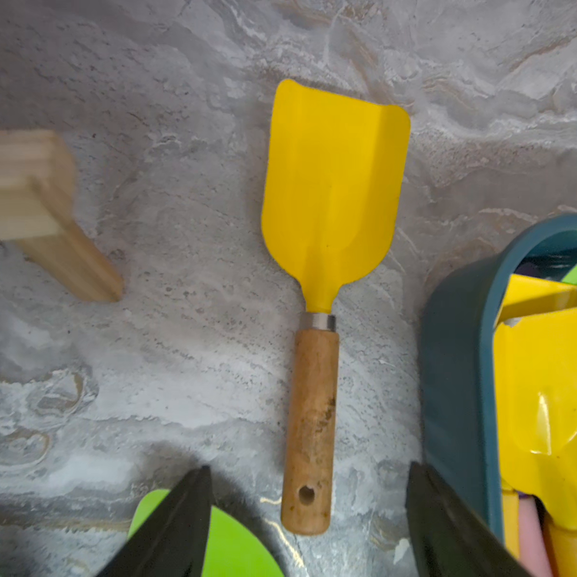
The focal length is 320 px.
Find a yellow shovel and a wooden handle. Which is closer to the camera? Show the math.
Yellow shovel: at (338, 139), depth ≈ 15.9 cm
Wooden handle: at (312, 411), depth ≈ 13.8 cm
Depths: 13.8 < 15.9
Closer: wooden handle
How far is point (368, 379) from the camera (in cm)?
16.9
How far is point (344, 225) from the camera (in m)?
0.164
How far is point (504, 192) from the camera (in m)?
0.192
